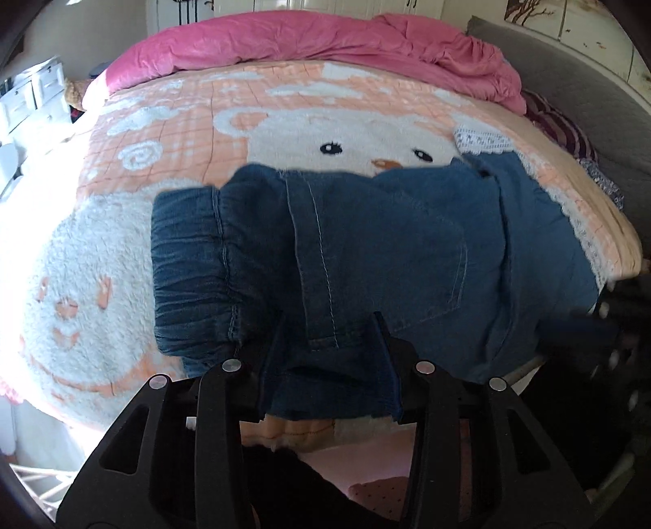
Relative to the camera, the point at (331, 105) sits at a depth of 34.2 centimetres.
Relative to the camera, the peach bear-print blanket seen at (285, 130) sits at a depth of 27.4 centimetres.
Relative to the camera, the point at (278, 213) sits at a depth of 12.1 centimetres.
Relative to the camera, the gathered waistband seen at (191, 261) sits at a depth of 9.7 centimetres.
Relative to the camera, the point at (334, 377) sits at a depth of 11.2 centimetres.
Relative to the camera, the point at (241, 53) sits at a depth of 54.9 centimetres.
